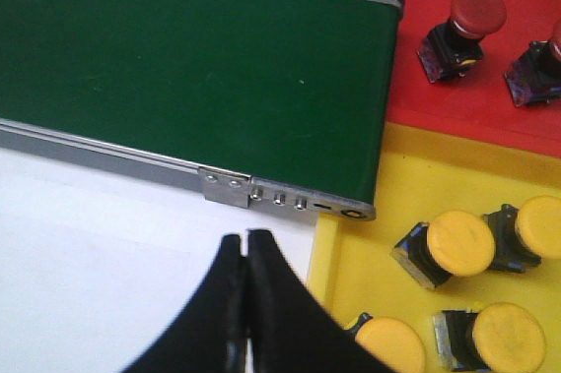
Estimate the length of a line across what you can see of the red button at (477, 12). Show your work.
Physical span ≈ 3.6 cm
Edge pixels: (451, 12), (506, 12)
Span in the image = 506 - 451 = 55 px
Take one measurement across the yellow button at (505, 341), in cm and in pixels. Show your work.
Physical span ≈ 3.7 cm
Edge pixels: (479, 354), (539, 325)
Span in the image = √((539 - 479)² + (354 - 325)²) = 67 px
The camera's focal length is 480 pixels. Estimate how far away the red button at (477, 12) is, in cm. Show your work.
Distance from the camera = focal length · physical span / span in the image = 480 · 3.6 / 55 = 31.4 cm
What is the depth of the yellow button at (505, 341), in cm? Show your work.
Distance from the camera = focal length · physical span / span in the image = 480 · 3.7 / 67 = 26.5 cm
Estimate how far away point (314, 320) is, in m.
0.076
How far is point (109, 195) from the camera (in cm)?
36.8
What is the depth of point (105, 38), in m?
0.337
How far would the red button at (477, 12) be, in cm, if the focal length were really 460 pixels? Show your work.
Distance from the camera = focal length · physical span / span in the image = 460 · 3.6 / 55 = 30.1 cm
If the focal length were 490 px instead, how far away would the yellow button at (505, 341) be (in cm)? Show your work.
Distance from the camera = focal length · physical span / span in the image = 490 · 3.7 / 67 = 27.1 cm
